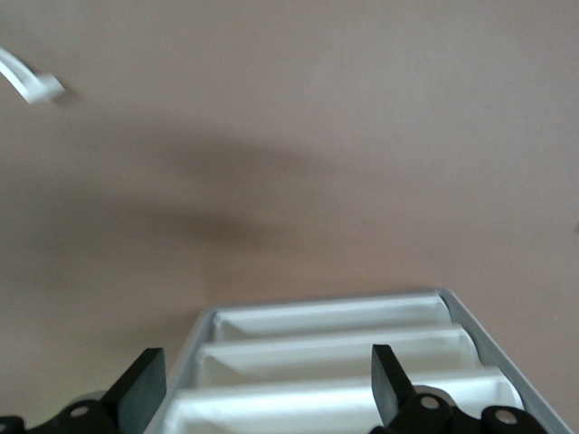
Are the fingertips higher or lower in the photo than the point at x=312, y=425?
higher
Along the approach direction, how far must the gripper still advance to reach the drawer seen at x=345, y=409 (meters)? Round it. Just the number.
0.09
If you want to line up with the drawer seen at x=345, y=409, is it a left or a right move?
right
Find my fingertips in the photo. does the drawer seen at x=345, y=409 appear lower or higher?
lower
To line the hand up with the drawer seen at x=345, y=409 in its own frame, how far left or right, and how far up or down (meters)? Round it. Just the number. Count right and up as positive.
[0.05, -0.09]
